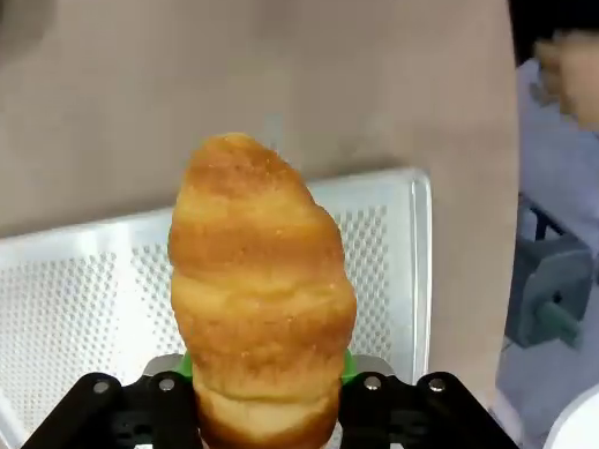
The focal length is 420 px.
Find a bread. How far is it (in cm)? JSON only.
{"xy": [266, 304], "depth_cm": 9.1}
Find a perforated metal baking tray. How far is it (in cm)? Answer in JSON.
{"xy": [39, 309], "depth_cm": 28.3}
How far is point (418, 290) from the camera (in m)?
0.294
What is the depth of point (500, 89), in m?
0.256
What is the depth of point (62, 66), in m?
0.235
